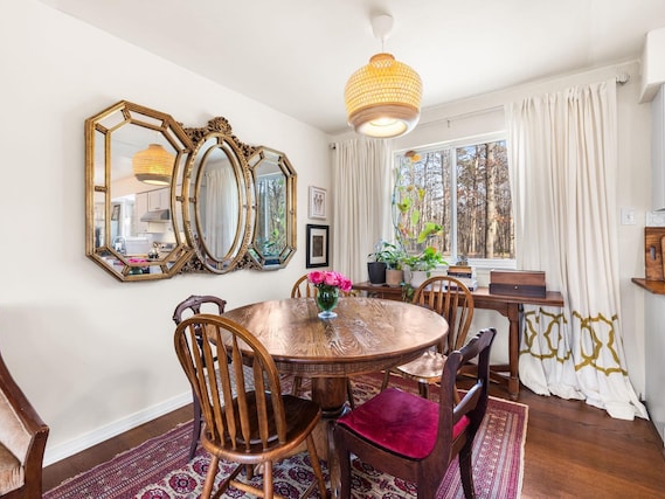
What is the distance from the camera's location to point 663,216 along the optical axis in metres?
2.18

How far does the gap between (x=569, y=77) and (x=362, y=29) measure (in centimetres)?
175

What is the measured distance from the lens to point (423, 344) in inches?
51.4

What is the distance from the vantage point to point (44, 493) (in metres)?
1.61

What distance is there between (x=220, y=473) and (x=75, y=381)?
1.03 m

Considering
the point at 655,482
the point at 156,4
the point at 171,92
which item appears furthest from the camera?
the point at 171,92

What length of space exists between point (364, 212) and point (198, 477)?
2.63m

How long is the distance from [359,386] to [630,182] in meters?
2.55

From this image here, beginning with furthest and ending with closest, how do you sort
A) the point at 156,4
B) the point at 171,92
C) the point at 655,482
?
the point at 171,92, the point at 156,4, the point at 655,482

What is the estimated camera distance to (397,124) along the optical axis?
6.03 feet

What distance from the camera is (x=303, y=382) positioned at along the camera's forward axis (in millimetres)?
2752

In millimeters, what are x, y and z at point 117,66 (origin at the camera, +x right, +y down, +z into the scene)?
(-1362, -1167, 2134)

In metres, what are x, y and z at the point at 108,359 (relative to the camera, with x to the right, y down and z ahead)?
(-1.39, 0.68, 2.09)

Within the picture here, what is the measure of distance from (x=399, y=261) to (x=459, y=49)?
5.66 feet

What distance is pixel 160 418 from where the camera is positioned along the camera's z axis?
7.51 ft

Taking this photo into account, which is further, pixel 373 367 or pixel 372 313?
pixel 372 313

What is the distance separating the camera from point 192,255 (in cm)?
245

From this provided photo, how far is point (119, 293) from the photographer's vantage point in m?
2.15

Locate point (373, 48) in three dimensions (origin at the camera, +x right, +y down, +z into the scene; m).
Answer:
(0.28, -1.37, 2.21)

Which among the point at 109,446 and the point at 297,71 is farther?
the point at 297,71

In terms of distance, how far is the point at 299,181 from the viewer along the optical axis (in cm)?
350

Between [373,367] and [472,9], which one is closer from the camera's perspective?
[373,367]

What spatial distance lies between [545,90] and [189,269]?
3.15 meters
